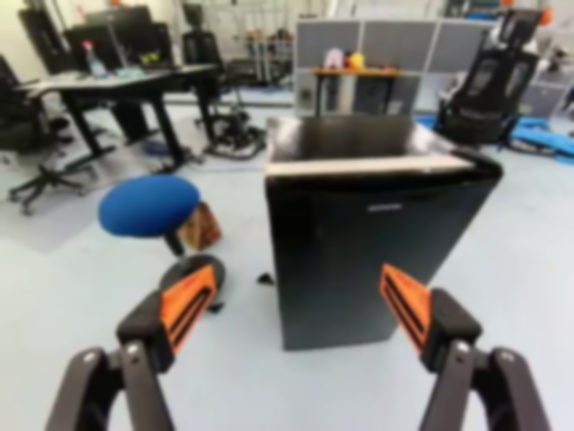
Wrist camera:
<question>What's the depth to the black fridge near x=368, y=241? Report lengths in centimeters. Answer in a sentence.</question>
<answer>From the viewpoint of this photo, the black fridge near x=368, y=241 is 49cm away.</answer>
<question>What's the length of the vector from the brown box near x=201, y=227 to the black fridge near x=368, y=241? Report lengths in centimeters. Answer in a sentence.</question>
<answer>Taking depth into account, the brown box near x=201, y=227 and the black fridge near x=368, y=241 are 102cm apart.</answer>
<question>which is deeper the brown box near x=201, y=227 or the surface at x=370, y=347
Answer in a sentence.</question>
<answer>Ranking the brown box near x=201, y=227 and the surface at x=370, y=347 by depth, the farther comes out as the brown box near x=201, y=227.</answer>
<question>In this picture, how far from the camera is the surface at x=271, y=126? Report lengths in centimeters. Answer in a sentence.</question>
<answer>The surface at x=271, y=126 sits 61cm from the camera.</answer>
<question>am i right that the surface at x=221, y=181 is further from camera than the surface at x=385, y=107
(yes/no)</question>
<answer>No</answer>
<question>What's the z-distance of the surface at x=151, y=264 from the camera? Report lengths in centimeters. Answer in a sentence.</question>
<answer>In this image, the depth of the surface at x=151, y=264 is roughly 124cm.</answer>
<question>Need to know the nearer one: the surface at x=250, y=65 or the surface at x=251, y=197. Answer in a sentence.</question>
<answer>Of the surface at x=250, y=65 and the surface at x=251, y=197, the camera is closer to the surface at x=251, y=197.</answer>
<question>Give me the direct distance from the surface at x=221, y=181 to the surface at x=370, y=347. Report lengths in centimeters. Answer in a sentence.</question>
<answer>The surface at x=221, y=181 and the surface at x=370, y=347 sit about 170cm from each other.</answer>
